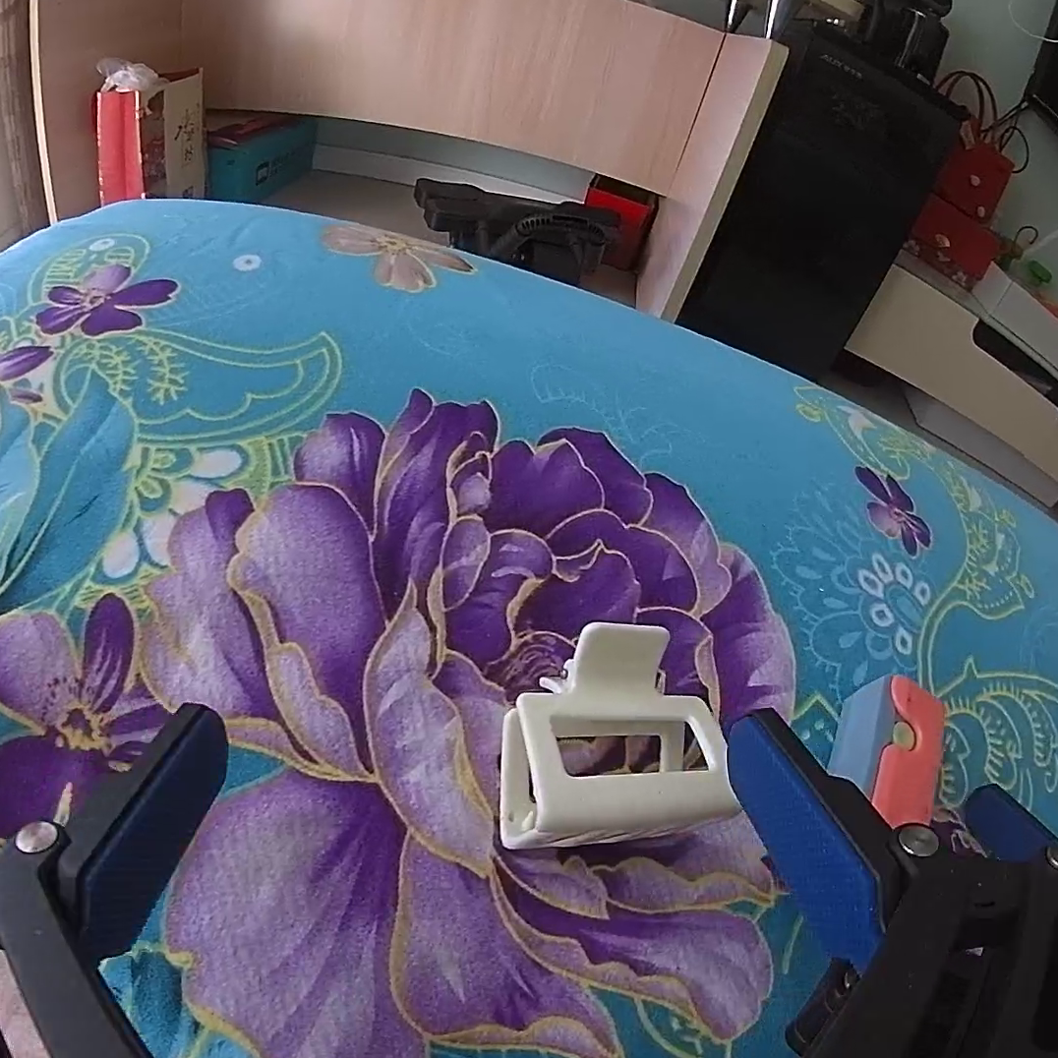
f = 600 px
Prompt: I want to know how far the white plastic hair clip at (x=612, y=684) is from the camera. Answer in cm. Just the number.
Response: 13.8

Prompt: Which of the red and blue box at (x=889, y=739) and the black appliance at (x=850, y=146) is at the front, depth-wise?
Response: red and blue box

